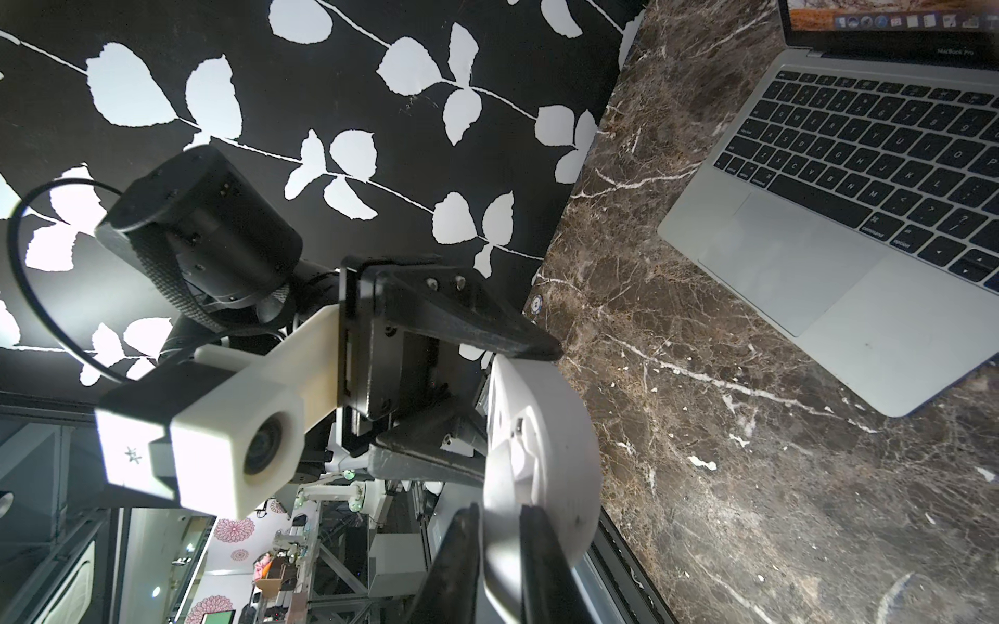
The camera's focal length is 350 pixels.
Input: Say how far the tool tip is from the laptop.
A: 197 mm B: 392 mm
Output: B
